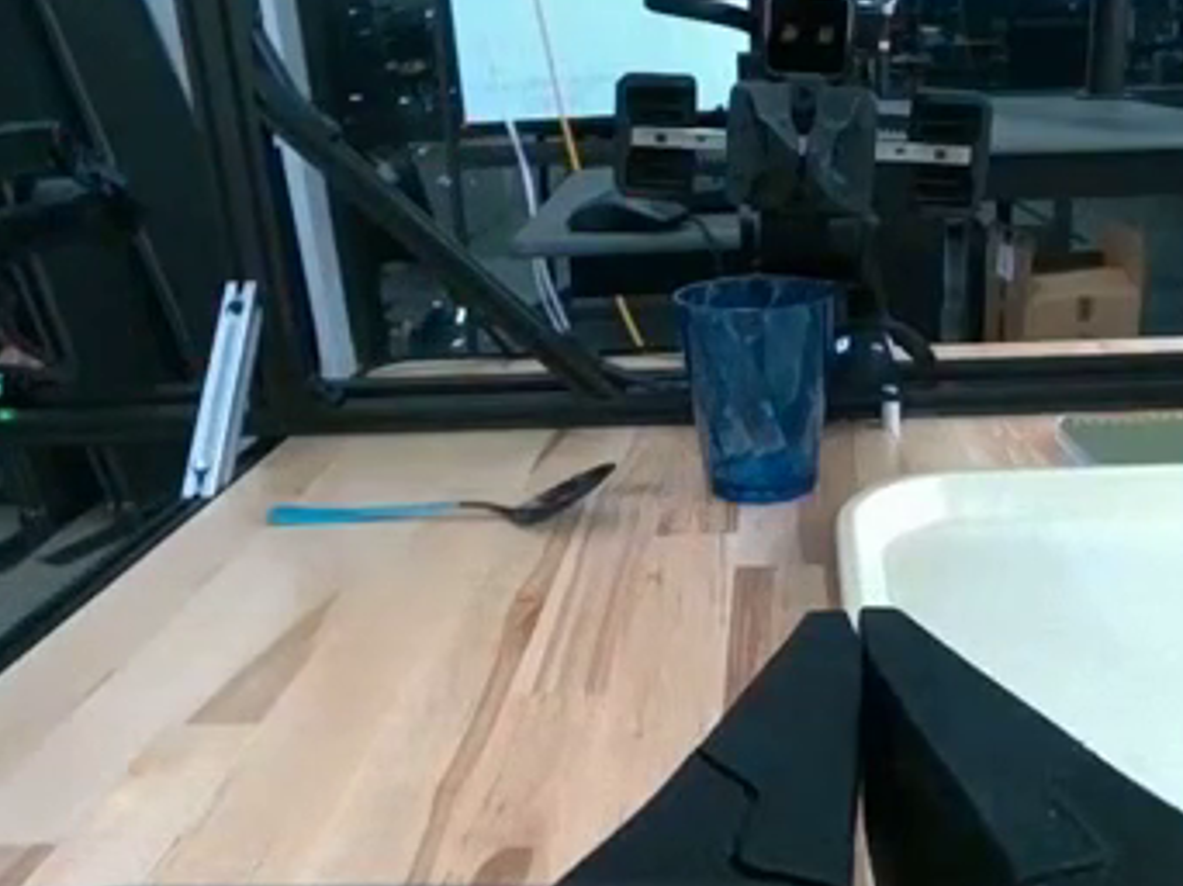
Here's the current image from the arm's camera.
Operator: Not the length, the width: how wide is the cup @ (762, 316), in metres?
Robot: roughly 0.07 metres
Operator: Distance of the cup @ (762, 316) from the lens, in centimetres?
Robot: roughly 58 centimetres
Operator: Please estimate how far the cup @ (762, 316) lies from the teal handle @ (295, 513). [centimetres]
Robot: roughly 29 centimetres
